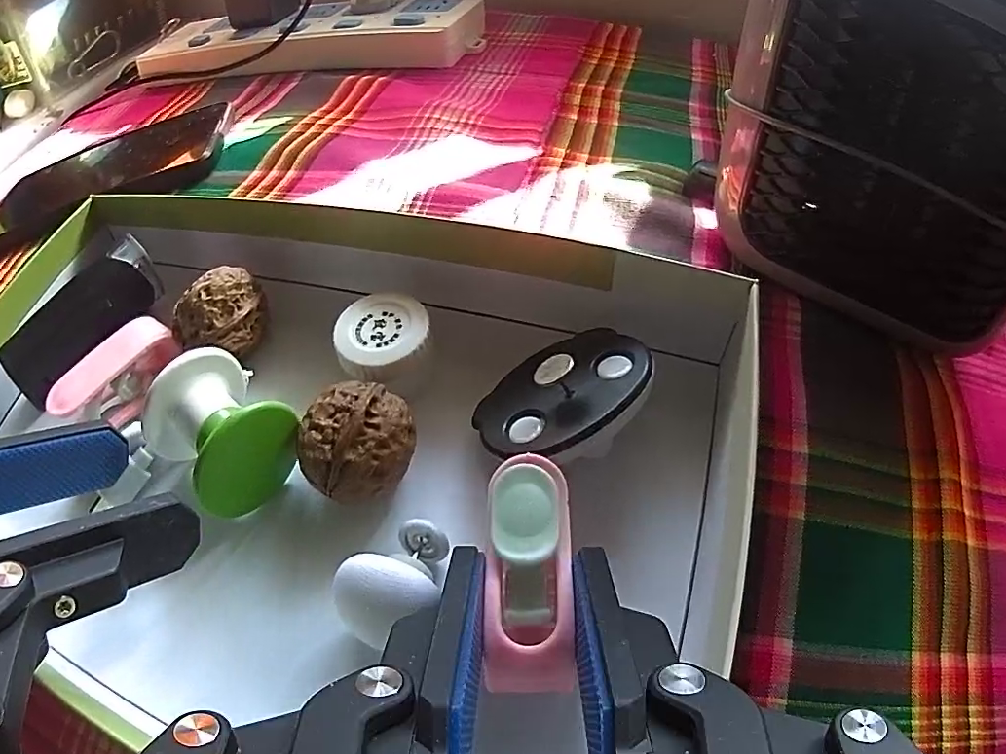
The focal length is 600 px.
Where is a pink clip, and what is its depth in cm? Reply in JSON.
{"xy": [528, 581], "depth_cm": 11.1}
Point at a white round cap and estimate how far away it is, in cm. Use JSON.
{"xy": [382, 336], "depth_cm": 15.3}
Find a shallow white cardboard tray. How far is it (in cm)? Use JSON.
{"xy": [242, 634], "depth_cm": 12.6}
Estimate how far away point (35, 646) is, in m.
0.070
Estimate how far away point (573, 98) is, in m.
0.276
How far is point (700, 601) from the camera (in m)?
0.124
